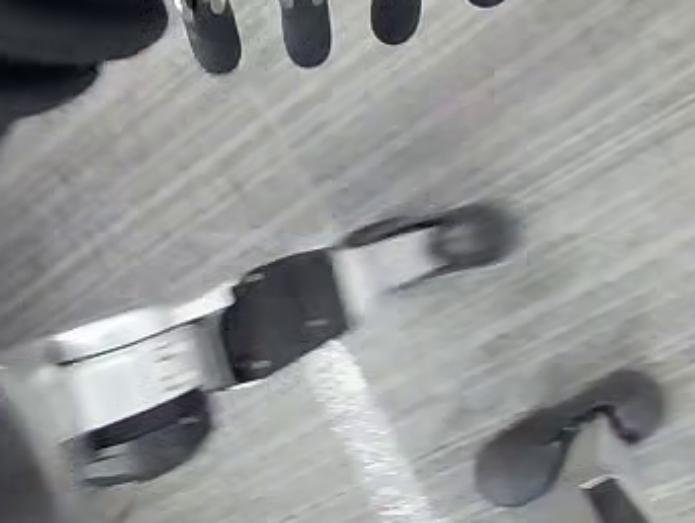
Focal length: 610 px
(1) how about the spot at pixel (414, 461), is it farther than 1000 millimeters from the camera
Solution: No
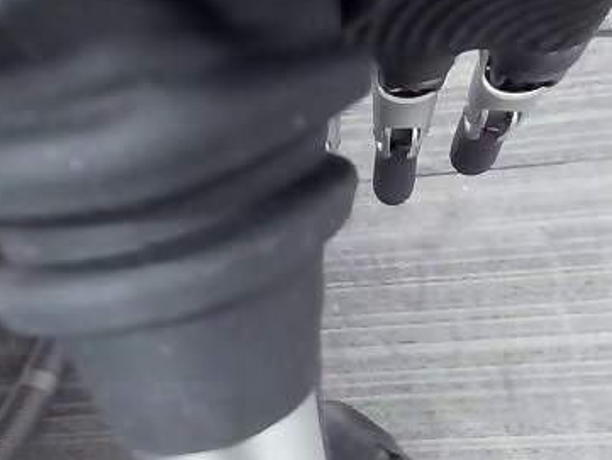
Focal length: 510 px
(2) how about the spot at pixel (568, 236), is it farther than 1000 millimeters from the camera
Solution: No
